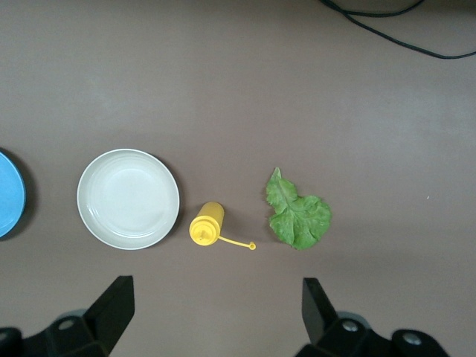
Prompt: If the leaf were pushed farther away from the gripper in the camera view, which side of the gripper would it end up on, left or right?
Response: right

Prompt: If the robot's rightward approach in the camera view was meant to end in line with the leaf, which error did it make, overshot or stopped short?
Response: stopped short

